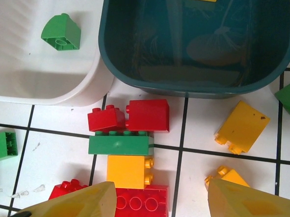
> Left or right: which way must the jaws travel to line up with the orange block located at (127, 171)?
Going by the photo, left.
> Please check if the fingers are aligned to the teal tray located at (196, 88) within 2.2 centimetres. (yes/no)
No
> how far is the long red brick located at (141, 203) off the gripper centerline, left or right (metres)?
Probably 0.017 metres to the left.
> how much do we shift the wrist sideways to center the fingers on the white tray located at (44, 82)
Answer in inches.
Approximately 6.0 inches to the left.
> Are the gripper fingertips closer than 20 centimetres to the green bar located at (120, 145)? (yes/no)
Yes
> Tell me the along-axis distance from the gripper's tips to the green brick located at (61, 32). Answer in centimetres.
Around 17.8 centimetres forward.
